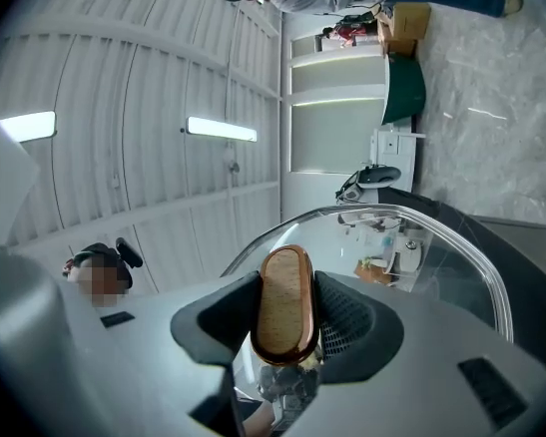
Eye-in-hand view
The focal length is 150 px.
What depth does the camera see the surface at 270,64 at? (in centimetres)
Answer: Close to 238.8 cm.
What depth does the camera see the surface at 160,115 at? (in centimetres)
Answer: Close to 126.9 cm.
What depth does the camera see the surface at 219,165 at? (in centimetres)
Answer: Close to 215.0 cm.
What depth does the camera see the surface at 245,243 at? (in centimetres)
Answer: Close to 300.3 cm.
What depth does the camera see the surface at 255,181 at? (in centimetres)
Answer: Close to 292.2 cm.
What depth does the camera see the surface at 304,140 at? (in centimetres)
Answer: Close to 295.2 cm.
